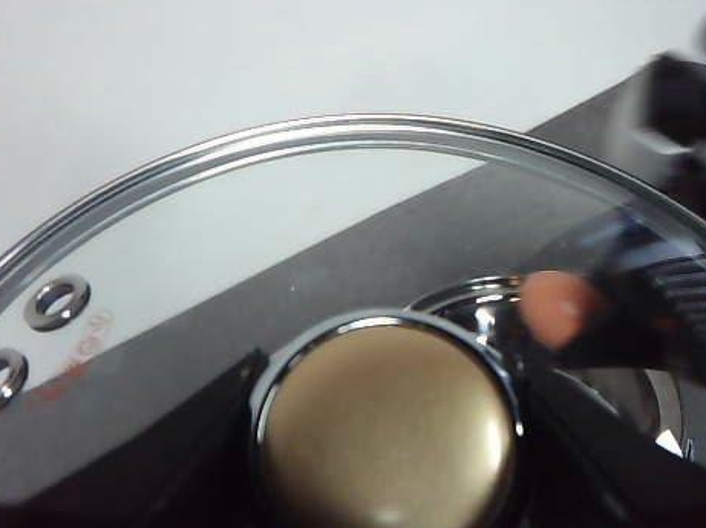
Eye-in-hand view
3D dist point x=340, y=316 to point x=204, y=224	0.574 m
point x=668, y=17 farther than point x=683, y=237 by	0.854 m
point x=705, y=386 range from camera	0.193 m
point x=509, y=110 distance from viewpoint	0.953 m
